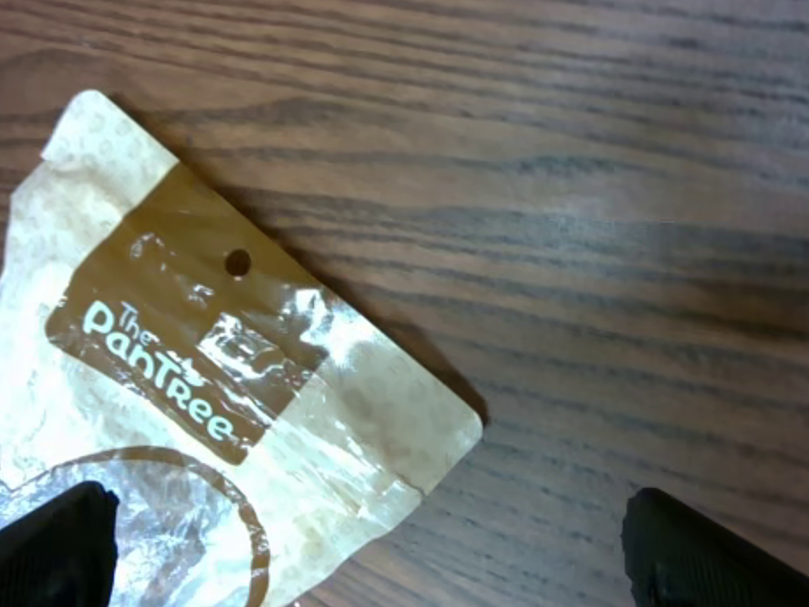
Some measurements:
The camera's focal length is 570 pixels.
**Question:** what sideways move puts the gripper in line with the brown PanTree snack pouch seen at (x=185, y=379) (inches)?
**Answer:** 2.2 inches left.

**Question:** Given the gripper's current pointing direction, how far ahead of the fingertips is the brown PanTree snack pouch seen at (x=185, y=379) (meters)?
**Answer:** 0.062 meters.

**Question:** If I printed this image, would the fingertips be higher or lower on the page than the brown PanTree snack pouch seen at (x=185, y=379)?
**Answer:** Lower.

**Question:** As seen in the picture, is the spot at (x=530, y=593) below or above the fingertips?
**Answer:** Below.

